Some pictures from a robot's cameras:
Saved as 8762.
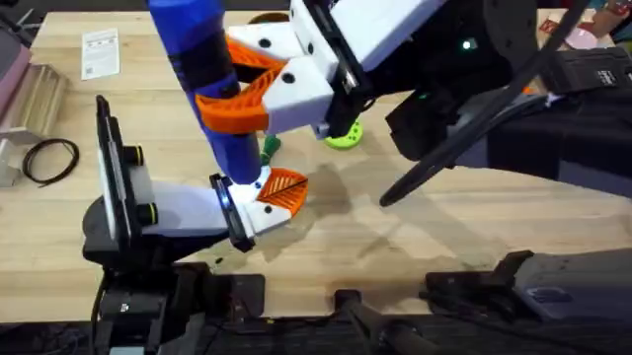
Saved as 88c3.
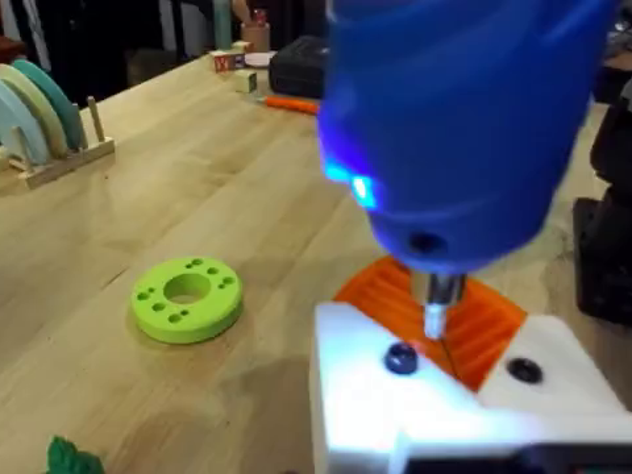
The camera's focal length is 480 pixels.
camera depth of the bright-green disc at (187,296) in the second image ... 40.3 cm.
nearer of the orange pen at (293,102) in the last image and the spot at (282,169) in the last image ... The spot at (282,169) in the last image.
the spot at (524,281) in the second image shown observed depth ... 44.9 cm.
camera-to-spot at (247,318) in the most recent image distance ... 39.1 cm.
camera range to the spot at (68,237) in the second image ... 46.8 cm.
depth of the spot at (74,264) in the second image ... 43.6 cm.
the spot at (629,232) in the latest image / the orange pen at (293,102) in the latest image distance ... 51.1 cm.
